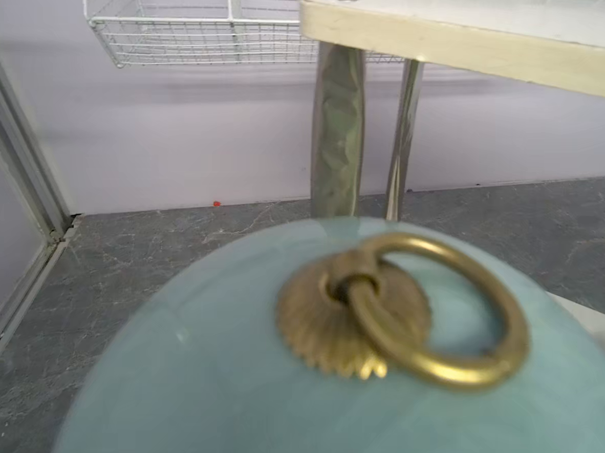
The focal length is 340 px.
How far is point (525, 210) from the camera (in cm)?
61.5
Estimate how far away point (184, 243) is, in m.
0.510
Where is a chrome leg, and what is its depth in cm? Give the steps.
Position in the image: (337, 120)
Edges: (312, 129), (363, 132)
Span in the image = sqrt((363 - 312)^2 + (132 - 129)^2) = 51 px
Actual span ≈ 3.0 cm
Depth = focal length * actual span / span in the image = 340 * 3.0 / 51 = 20.0 cm
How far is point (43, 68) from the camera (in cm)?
45.3
